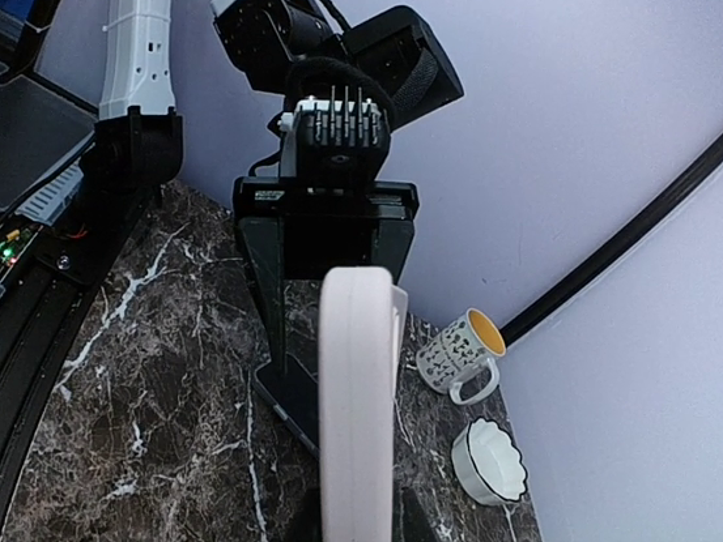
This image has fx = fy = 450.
As far as I can tell, the point at 62,295 is 35.6cm from the camera.
Between the point at 122,30 and the point at 673,42, the distance is 77.6cm.
For the point at 122,30 versus the point at 673,42, closer to the camera is the point at 122,30.
The z-distance from the camera to the point at 663,529 is 47.5cm.
The actual distance between the point at 663,529 and the point at 553,171 is close to 59.8cm.
